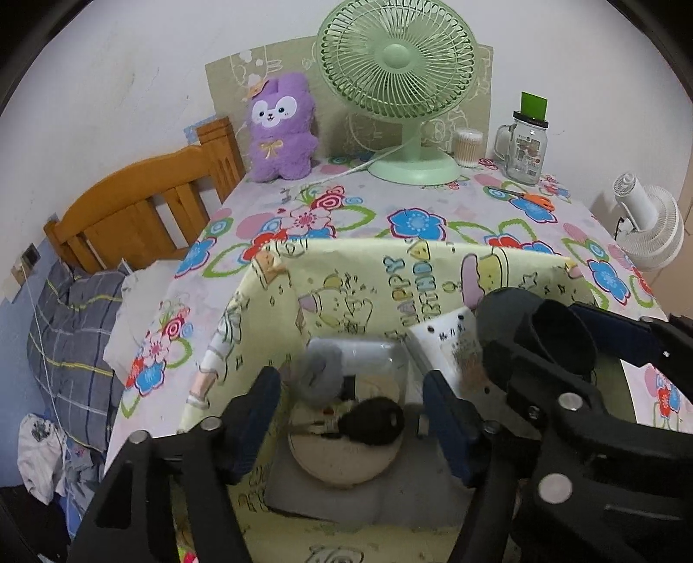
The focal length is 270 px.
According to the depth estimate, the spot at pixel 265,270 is 5.7 in from the camera.
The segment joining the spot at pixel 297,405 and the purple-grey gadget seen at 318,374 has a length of 1.0 in.
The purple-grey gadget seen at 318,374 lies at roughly 7.2 in from the camera.
